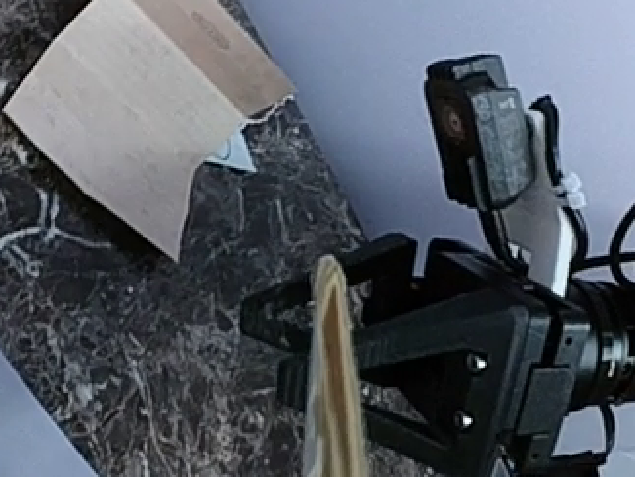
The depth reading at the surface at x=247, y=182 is 21.2 inches.
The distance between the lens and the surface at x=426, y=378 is 9.8 inches.
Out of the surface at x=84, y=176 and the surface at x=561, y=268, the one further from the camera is the surface at x=84, y=176.
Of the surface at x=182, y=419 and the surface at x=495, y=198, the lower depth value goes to the surface at x=495, y=198.
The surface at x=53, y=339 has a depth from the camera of 12.3 inches.
